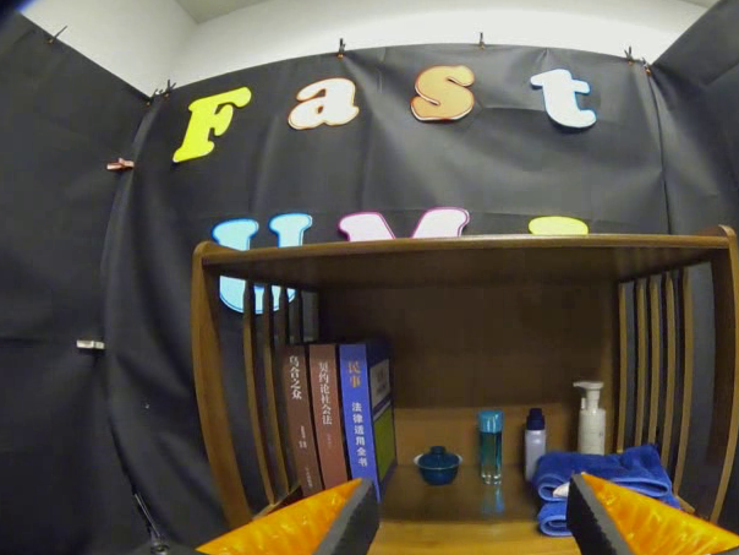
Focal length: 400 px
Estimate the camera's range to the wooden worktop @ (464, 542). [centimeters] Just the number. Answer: 36.2
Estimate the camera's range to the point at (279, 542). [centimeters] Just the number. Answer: 8.8
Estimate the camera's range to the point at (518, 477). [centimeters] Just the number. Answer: 53.6
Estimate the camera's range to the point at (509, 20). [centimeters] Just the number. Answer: 127.6
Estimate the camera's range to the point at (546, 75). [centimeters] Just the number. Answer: 112.0
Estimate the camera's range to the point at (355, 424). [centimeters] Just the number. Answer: 52.6
